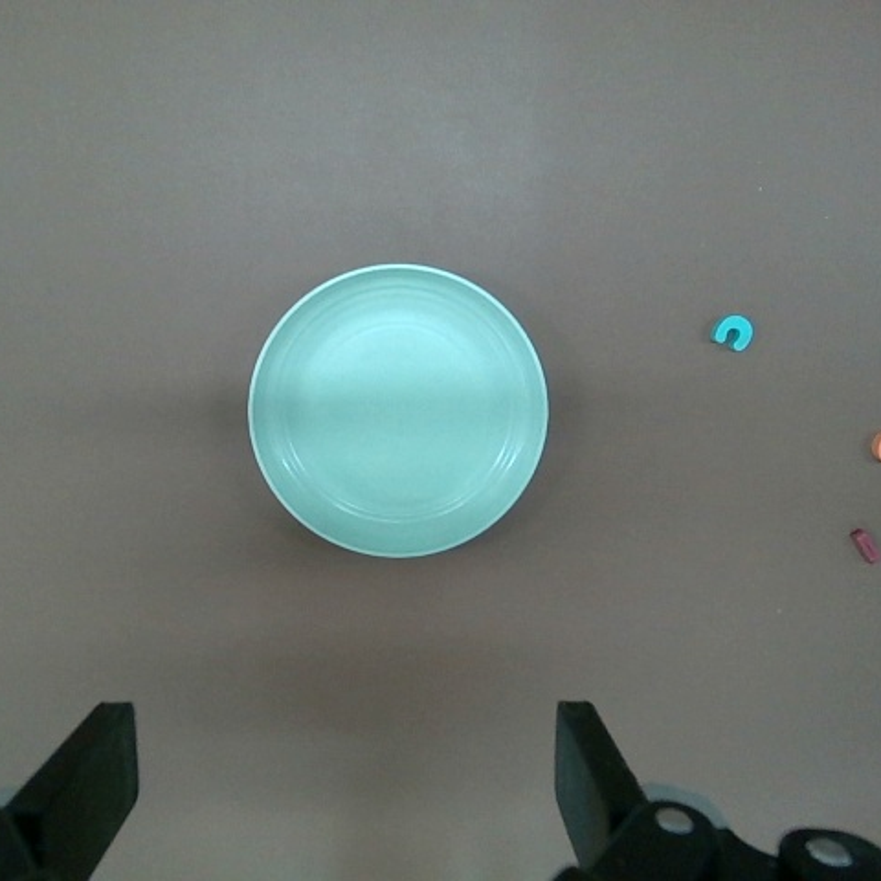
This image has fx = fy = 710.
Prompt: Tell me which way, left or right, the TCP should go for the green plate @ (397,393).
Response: right

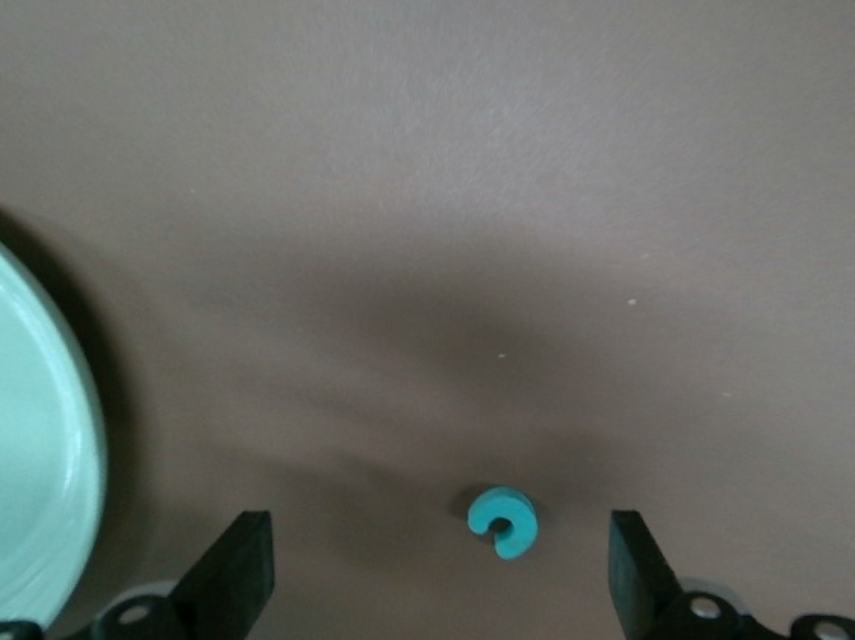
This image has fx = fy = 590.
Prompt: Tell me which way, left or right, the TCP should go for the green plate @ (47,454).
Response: left

